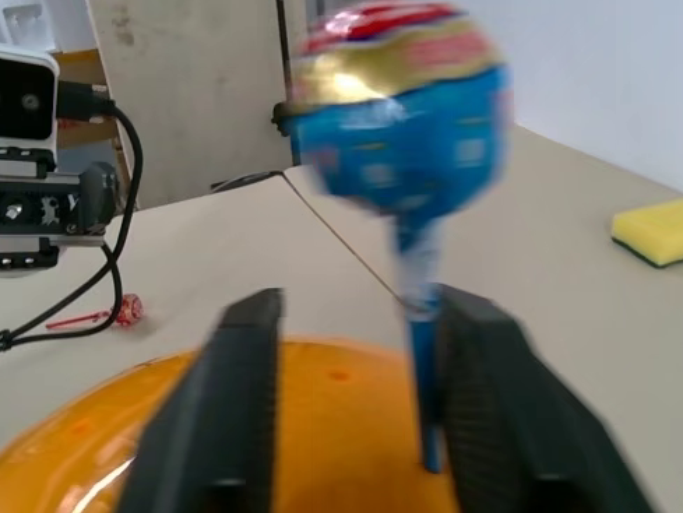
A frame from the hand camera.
In this image, which is closer: point (312, 241) or point (386, 133)? Format: JSON
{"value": "point (386, 133)"}
in the picture how much farther away point (90, 14) is than point (641, 255)
(Unit: centimeters) Format: JSON
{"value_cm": 38}
For point (615, 243) and point (264, 348), whose distance to the camera is larger? Format: JSON
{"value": "point (615, 243)"}
Kindly provide the distance between point (90, 14) and point (386, 133). (Unit: centimeters) Format: JSON
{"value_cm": 103}
distance from point (641, 255) to point (264, 348)? (Unit: centimeters) Format: JSON
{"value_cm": 56}
Looking at this photo, what's the depth of point (9, 73)? (Unit: centimeters) Format: JSON
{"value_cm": 26}
